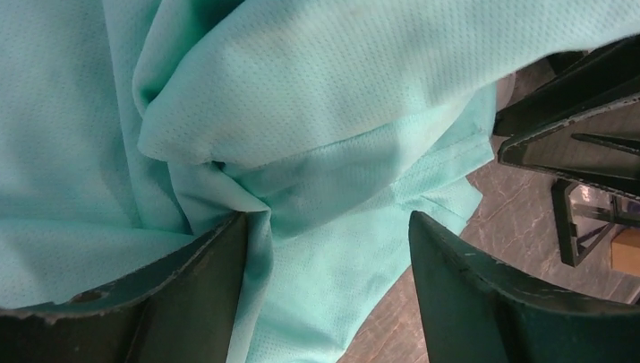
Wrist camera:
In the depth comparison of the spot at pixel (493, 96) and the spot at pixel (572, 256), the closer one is the spot at pixel (493, 96).
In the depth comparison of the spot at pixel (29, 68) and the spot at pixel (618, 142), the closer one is the spot at pixel (29, 68).
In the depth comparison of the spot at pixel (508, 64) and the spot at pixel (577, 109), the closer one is the spot at pixel (508, 64).
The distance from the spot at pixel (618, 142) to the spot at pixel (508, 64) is 12cm.
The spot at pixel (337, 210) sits 15cm from the camera.
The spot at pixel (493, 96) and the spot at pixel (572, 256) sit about 17cm from each other.
